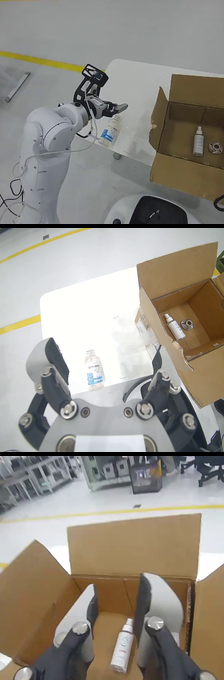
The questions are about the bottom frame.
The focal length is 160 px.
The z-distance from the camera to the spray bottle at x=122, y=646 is 386mm.
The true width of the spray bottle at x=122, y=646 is 40mm.
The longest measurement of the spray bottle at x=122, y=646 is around 133mm.
